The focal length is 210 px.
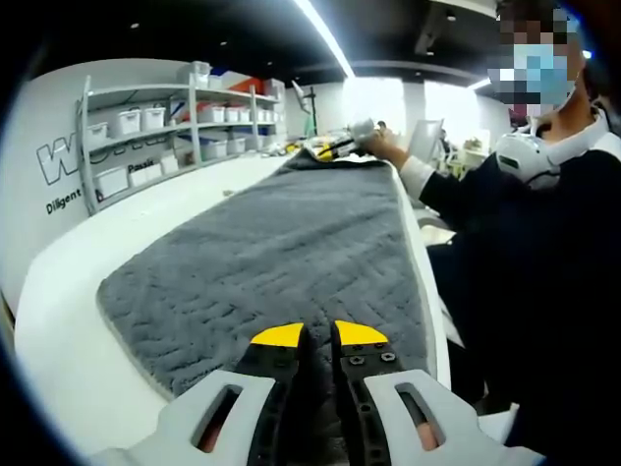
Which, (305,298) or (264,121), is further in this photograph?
(264,121)

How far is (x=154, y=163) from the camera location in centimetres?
212.0

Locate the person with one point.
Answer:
(527, 221)

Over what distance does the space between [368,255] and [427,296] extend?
0.230 feet

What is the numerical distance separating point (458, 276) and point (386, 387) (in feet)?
0.768

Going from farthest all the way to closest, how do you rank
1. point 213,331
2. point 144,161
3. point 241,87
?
point 241,87
point 144,161
point 213,331

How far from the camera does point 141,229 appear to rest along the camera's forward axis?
30.7 centimetres

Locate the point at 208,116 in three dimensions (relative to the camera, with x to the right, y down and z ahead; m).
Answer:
(-1.543, -1.744, 2.509)

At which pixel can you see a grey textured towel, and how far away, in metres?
(282, 242), 0.220 metres

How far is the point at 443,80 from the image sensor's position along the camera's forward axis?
339.9 centimetres

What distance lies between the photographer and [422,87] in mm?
3838

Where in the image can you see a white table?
(55,321)

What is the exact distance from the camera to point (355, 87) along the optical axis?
4.624 m

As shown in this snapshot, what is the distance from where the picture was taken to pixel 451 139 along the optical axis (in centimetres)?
396.5

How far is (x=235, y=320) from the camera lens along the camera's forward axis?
0.130m

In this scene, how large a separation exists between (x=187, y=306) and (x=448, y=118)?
19.554 feet

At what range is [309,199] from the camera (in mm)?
343

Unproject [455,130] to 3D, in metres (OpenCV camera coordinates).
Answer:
(3.654, -2.601, 3.848)

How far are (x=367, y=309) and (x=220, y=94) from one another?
3.647 m

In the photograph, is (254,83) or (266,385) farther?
(254,83)
